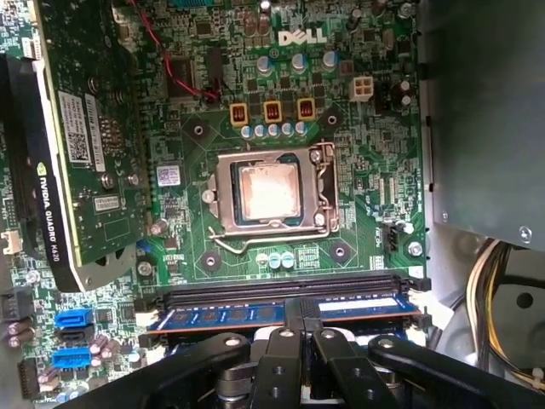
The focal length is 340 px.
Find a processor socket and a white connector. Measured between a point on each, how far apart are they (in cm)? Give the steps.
Processor socket: at (264, 193), depth ≈ 18.8 cm
White connector: at (362, 87), depth ≈ 17.4 cm
Difference across the image ≈ 7.5 cm
Depth difference = 18.8 - 17.4 = 1.4 cm
Distance = sqrt(difference across the image^2 + depth difference^2) = sqrt(7.5^2 + 1.4^2) = 7.6 cm
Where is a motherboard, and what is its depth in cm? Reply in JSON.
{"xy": [243, 142], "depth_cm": 18.8}
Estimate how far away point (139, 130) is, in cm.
18.4
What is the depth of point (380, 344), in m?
0.108
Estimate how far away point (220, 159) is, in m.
0.187
